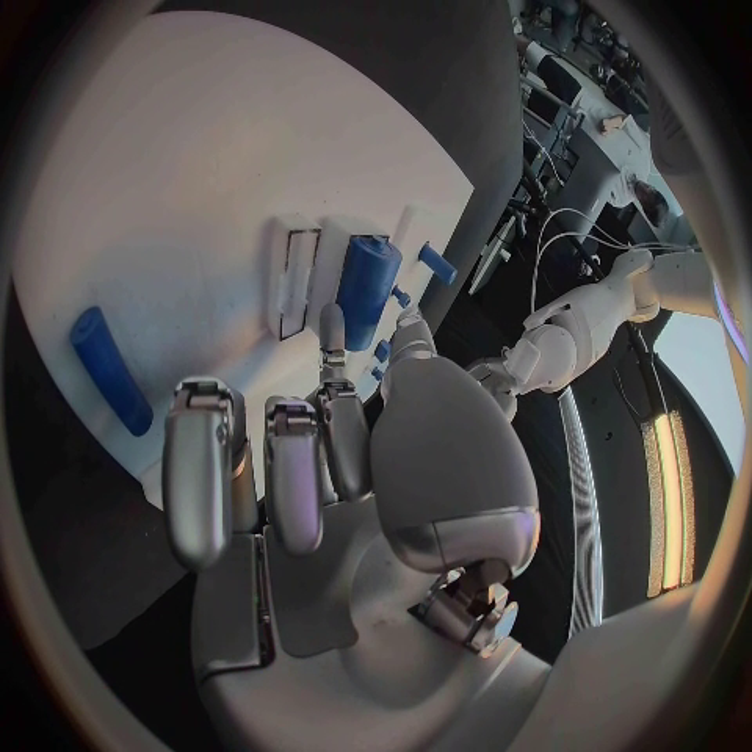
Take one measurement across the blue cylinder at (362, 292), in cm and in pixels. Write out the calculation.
Physical span ~ 2.7 cm
Edges: (341, 286), (386, 299)
Apparent span = sqrt((386 - 341)**2 + (299 - 286)**2) = 47 px
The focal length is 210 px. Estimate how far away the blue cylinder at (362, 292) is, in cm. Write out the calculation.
Depth = focal length * physical span / apparent span = 210 * 2.7 / 47 = 12.1 cm
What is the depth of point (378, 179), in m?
0.112
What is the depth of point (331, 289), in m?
0.120
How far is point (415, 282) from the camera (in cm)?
26.3
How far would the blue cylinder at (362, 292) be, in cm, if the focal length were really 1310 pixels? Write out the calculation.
Depth = focal length * physical span / apparent span = 1310 * 2.7 / 47 = 75.3 cm
